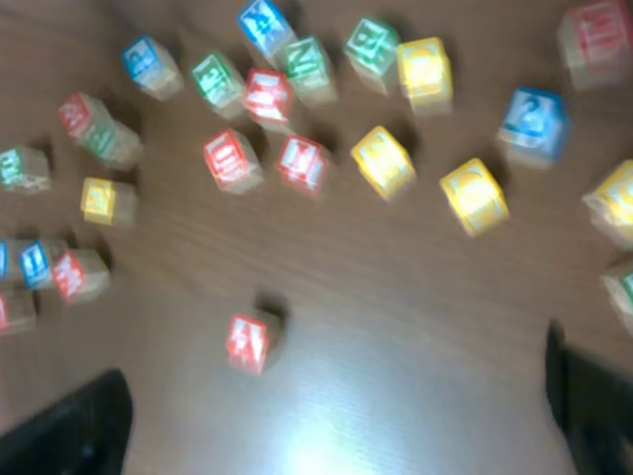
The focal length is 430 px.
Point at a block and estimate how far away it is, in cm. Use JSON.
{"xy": [380, 157], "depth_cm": 30.6}
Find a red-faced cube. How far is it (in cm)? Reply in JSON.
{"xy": [301, 165], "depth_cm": 32.2}
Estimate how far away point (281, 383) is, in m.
0.356
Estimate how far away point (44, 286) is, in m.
0.428
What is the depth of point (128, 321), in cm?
39.9
